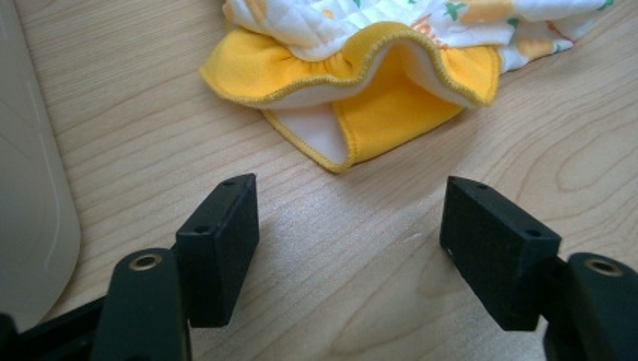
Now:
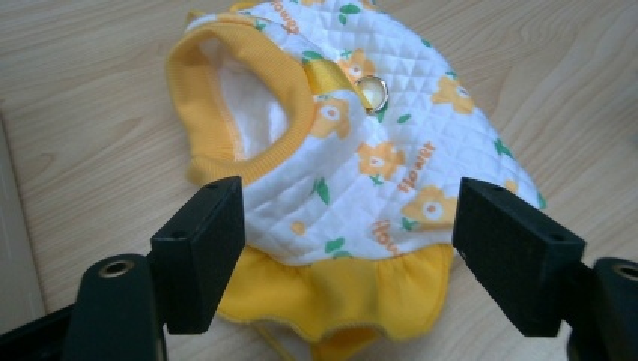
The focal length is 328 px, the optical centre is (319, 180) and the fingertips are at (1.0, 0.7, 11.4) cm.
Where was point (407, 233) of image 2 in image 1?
[450, 26]
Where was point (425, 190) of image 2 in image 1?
out of view
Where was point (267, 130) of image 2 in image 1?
out of view
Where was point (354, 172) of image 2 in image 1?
out of view
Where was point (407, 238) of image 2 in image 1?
[450, 32]
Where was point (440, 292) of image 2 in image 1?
[490, 88]
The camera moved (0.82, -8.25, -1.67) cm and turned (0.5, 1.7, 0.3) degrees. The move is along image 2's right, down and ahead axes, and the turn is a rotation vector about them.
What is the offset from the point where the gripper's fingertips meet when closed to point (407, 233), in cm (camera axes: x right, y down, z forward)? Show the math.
In image 1: (450, 26)
Lens distortion: small
Corrected for the turn = (450, 26) rotated by (-0.5, -1.7, -0.3) degrees = (438, 31)
Shift in y = 31 - 233 = -202 px
Pixels from centre = 31 - 180 = -149 px
Depth = (focal length * move down - pixels from centre * move ahead) / shift = (328 * (-8.25) - (-149) * (-1.67)) / (-202) = (-2706 - 248.83) / (-202) = -2954.83 / (-202) = 14.6 cm
Right of the camera = (x - centre x) * depth / focal length = (407 - 319) * 14.6 / 328 = 3.9 cm
Down from the camera = (y - centre y) * depth / focal length = (233 - 180) * 14.6 / 328 = 2.4 cm
From the fingertips = (right, down, depth) - fingertips = (3.9, 2.4, 14.6) - (1.0, 0.7, 11.4) = (2.9, 1.7, 3.2) cm
If I closed now, would that point be between the fingertips? no
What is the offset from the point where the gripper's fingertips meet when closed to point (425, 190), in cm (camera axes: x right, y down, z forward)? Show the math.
In image 1: out of view, so can't triangulate
Depth ~ 15.1 cm
Right of the camera = (x - centre x) * depth / focal length = (425 - 319) * 15.1 / 328 = 4.9 cm
Down from the camera = (y - centre y) * depth / focal length = (190 - 180) * 15.1 / 328 = 0.5 cm
From the fingertips = (right, down, depth) - fingertips = (4.9, 0.5, 15.1) - (1.0, 0.7, 11.4) = (3.9, -0.2, 3.7) cm
If I closed now, would that point be between the fingertips? no
